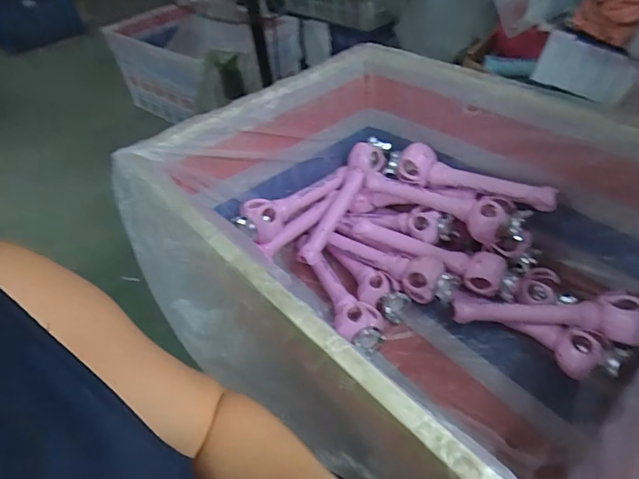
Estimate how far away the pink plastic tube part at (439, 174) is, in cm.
86.9
